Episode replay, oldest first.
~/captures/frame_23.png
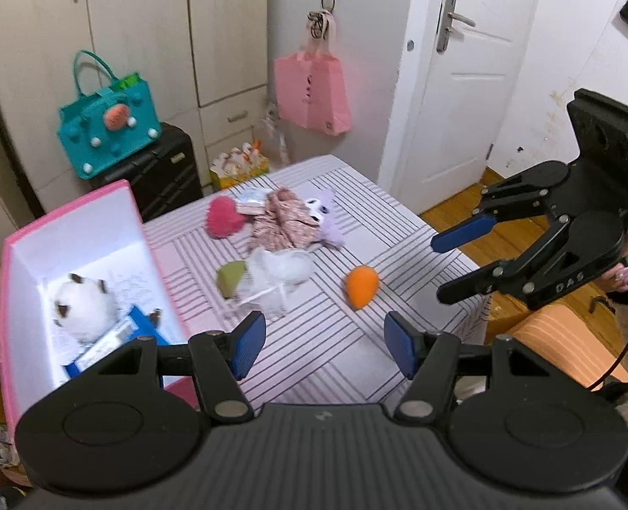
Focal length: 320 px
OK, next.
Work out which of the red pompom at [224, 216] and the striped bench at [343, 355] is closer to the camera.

The striped bench

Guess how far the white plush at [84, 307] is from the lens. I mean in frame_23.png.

0.277 m

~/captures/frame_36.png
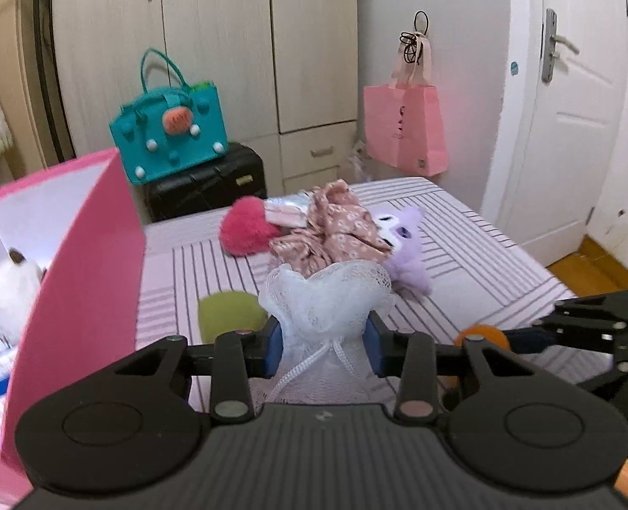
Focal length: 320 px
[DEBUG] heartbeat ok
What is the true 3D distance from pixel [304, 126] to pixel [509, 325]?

1.050 m

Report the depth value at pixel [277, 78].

0.943 m

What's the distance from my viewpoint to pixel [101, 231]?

0.187 m

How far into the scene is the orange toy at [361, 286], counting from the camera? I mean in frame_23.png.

0.364 m

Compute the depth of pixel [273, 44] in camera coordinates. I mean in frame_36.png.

0.863 m

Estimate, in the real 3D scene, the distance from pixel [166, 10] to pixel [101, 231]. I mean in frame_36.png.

0.876 m

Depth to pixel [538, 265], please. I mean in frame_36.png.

0.269 m

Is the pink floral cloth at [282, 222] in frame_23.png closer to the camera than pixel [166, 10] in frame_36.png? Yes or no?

Yes

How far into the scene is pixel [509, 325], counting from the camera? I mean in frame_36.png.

0.214 m

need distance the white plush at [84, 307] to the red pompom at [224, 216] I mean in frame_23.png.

0.226 m

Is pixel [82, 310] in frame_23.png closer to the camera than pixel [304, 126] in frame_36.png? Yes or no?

Yes

